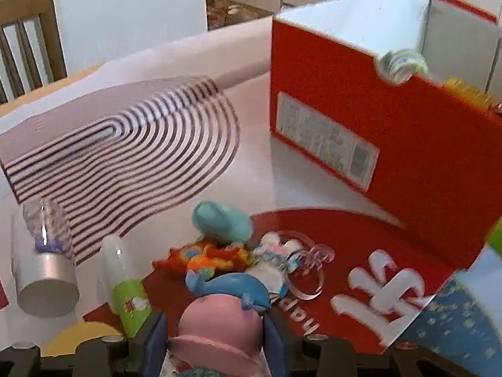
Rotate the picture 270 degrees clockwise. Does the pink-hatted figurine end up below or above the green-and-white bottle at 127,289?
Above
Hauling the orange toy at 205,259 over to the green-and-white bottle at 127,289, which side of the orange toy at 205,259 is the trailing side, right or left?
Right
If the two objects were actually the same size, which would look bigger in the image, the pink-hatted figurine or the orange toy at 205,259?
The pink-hatted figurine
